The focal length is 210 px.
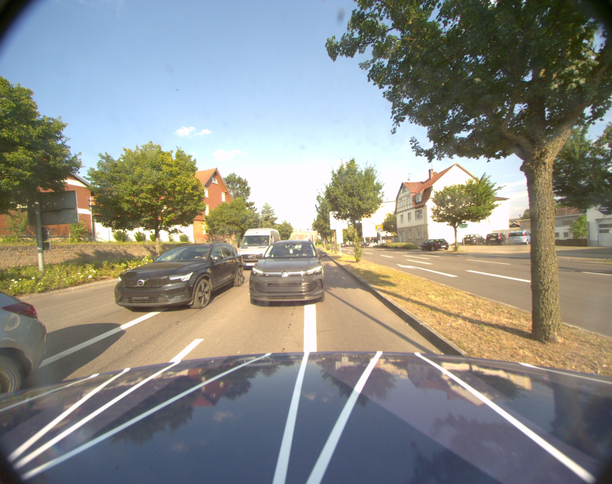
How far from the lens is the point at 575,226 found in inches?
1281

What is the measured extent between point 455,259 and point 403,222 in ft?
86.2

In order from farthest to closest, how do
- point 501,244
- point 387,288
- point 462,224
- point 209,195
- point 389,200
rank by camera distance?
point 389,200 > point 209,195 > point 501,244 > point 462,224 > point 387,288

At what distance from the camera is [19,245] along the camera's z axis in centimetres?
1518

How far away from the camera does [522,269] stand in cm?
1054

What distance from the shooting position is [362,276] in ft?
29.6

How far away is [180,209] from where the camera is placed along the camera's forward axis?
53.1 feet

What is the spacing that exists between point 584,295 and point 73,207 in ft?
59.2

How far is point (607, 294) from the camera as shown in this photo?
575 centimetres

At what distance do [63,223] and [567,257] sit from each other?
28.2 m

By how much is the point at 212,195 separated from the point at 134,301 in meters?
35.1

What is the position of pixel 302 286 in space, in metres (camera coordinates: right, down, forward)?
(-0.09, 0.88, 4.57)

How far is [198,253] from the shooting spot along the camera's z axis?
6.23m

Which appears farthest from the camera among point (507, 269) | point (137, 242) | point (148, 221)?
point (137, 242)

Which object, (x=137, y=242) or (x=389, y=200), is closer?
(x=137, y=242)

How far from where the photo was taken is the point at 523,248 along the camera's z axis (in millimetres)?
21651

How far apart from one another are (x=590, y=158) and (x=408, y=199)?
28421 millimetres

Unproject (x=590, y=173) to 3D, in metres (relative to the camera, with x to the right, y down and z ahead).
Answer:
(14.40, -3.60, 10.93)

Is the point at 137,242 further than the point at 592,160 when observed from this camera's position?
Yes

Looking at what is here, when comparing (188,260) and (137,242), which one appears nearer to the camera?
(188,260)

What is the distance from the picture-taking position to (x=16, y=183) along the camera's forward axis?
695cm

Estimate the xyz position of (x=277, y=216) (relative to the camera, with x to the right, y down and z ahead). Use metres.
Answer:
(-7.07, -6.76, 51.26)

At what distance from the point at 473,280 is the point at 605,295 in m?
2.89
